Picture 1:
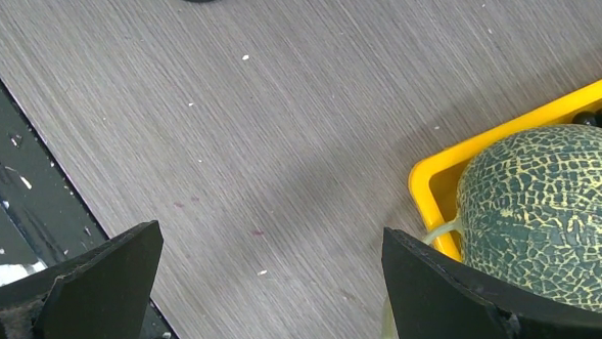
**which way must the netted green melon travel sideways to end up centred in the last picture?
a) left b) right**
a) left

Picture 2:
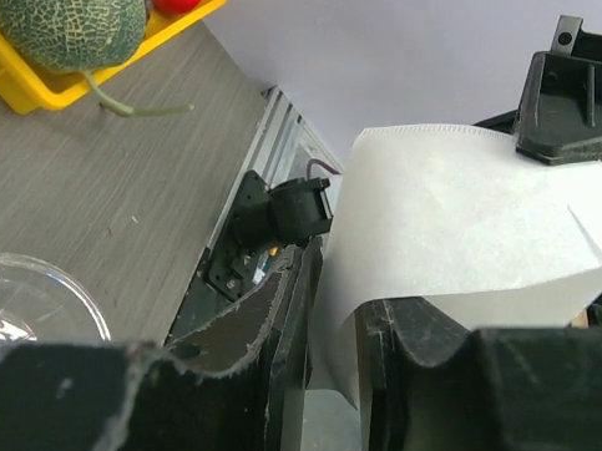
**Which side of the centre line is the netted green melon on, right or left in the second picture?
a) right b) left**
b) left

